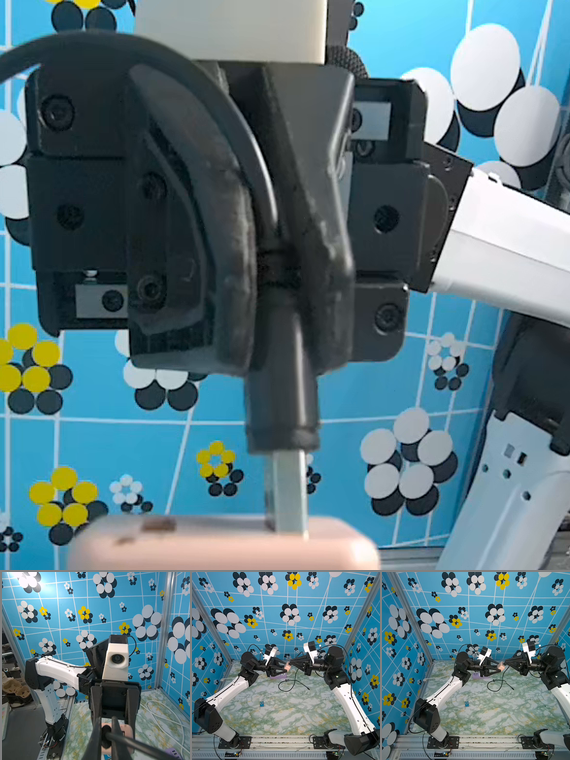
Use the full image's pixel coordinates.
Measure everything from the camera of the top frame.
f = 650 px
The camera is separated from the point at column 500, row 16 by 72.4 cm.
Measured from the camera, the point at column 229, row 32 is 15.6 cm away.
From the camera's viewpoint, the closer of the point at column 375, row 361 and the point at column 551, row 88 is the point at column 375, row 361.
The distance from the camera to the point at column 419, row 115 is 18.5 cm.
From the lens, the point at column 539, row 101 is about 76.7 cm away.
The camera is separated from the point at column 297, row 549 by 8.6 cm.
